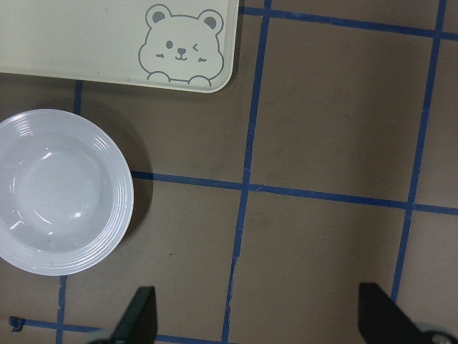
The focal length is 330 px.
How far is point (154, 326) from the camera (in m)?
0.14
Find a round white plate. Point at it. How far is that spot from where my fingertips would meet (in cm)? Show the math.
Where the fingertips would meet: at (254, 292), depth ≈ 16.0 cm
Round white plate: at (67, 188), depth ≈ 46.6 cm
Forward = object depth − fingertip depth = 46.6 − 16.0 = 30.6 cm
Right of the fingertips ≈ -24.0 cm
Down from the fingertips ≈ -3.5 cm
Total distance = √(forward² + right² + down²) = √(30.6² + (-24.0)² + (-3.5)²) = 39.0 cm
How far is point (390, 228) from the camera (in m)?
0.48
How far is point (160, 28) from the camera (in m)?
0.45
